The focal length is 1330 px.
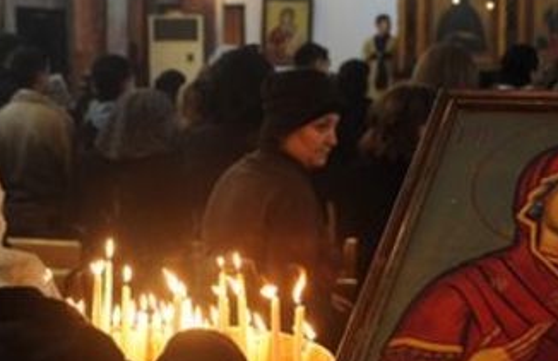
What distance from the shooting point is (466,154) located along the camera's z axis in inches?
97.0

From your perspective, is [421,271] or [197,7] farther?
[197,7]

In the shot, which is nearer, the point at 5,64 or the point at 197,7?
the point at 5,64

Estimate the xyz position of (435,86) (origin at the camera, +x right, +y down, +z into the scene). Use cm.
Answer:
(64, -38, 541)

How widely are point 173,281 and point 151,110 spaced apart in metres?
3.21

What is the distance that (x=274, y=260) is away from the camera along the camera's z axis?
362 centimetres

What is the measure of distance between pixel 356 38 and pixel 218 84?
14.2 meters

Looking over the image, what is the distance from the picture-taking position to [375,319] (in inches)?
89.7

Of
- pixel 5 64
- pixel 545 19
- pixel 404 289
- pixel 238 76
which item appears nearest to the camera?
pixel 404 289

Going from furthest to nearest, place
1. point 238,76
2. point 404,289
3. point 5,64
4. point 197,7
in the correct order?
point 197,7
point 5,64
point 238,76
point 404,289

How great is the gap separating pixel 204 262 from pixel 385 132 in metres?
0.82

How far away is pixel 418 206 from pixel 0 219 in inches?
33.3

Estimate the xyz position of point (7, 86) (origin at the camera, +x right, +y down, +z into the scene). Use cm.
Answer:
(-145, -50, 711)

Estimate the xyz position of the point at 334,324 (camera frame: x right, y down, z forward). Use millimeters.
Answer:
(161, 417, 3832)

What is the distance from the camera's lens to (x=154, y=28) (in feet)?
60.9

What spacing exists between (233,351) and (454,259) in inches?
20.9

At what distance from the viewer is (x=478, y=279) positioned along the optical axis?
2275 millimetres

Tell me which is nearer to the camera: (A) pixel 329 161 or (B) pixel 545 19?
(A) pixel 329 161

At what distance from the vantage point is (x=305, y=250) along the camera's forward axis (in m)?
3.68

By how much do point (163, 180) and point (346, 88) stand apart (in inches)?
64.7

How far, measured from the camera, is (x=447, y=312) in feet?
7.40

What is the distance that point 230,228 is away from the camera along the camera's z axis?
367 centimetres

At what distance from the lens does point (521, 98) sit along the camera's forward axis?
98.3 inches
